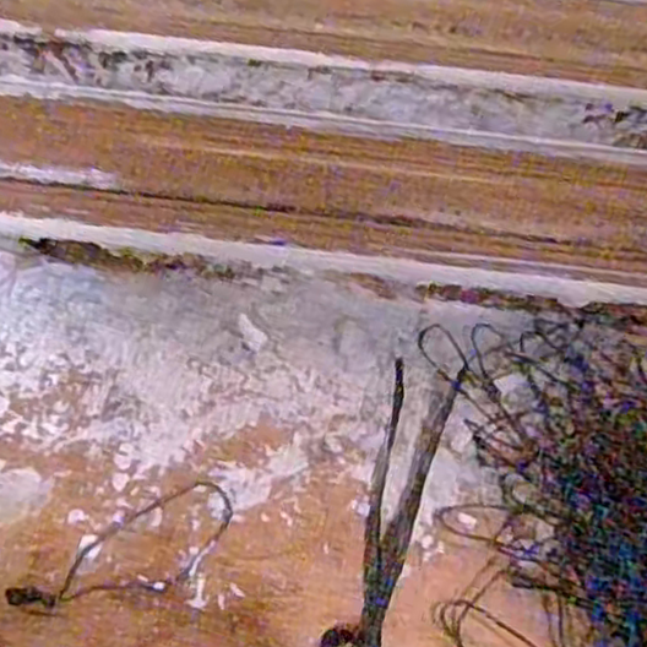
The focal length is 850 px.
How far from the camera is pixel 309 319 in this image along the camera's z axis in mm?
491

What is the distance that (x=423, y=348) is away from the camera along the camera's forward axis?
48.5 centimetres

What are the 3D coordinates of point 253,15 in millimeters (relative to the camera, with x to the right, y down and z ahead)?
(-52, -230, 626)

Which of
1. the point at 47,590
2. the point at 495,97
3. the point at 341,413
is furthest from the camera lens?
the point at 495,97

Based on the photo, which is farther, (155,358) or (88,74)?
(88,74)

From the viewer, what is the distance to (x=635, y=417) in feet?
1.525

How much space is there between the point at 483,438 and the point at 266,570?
0.443ft

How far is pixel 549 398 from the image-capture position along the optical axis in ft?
1.536

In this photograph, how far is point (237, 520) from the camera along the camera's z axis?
409 millimetres

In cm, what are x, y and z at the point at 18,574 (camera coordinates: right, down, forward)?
(-13.8, 11.3, 38.1)

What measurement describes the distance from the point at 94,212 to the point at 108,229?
0.014 m

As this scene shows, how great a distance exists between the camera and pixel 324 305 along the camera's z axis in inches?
19.60

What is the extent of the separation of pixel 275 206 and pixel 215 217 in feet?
0.116

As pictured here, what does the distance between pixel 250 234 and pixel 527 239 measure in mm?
159

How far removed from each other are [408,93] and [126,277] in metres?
0.248

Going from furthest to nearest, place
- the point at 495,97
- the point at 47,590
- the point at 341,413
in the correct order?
1. the point at 495,97
2. the point at 341,413
3. the point at 47,590

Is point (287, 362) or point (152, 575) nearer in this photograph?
point (152, 575)

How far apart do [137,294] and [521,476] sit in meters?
0.234

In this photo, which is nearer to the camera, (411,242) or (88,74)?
(411,242)

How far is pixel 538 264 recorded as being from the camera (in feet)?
1.591

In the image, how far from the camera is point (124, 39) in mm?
580

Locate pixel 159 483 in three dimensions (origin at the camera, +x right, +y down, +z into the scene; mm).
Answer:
(-81, 79, 417)

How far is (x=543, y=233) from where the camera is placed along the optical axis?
49.5 centimetres
